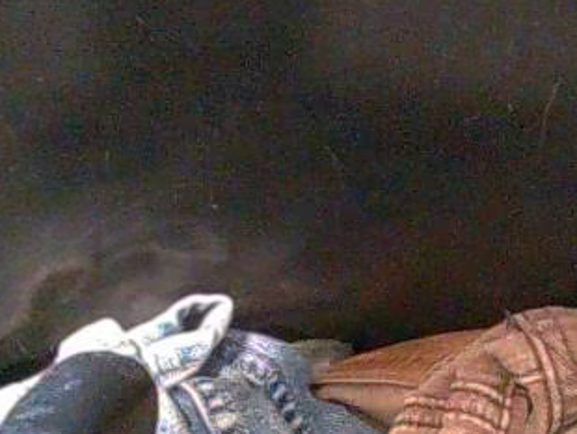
- sensor-to-point at (216, 43) distance: 0.166 meters
- the point at (116, 162) depth value: 0.194 meters
- straight-line distance the point at (216, 43) to the point at (116, 162): 0.046 meters
- the point at (319, 34) depth value: 0.163 meters
- farther from viewpoint the point at (51, 82) vs the point at (71, 192): the point at (71, 192)
